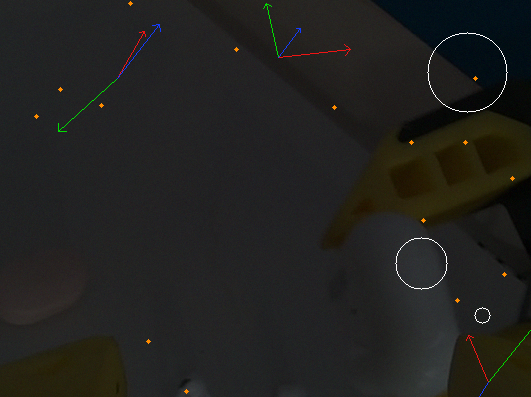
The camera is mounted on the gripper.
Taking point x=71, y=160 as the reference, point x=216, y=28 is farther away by 24.8 cm.
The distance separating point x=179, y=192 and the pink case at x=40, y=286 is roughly 16.7 cm.
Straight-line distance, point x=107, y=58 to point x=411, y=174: 49.4 cm.
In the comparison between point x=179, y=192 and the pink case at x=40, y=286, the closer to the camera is the pink case at x=40, y=286.
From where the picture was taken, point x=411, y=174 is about 15.7 cm away.
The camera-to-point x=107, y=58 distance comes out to 58.2 cm.
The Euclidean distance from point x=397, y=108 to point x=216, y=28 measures 26.2 cm.
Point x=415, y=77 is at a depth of 69.9 cm.
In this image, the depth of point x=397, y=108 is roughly 72.9 cm.
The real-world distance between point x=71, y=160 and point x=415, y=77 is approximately 43.9 cm.
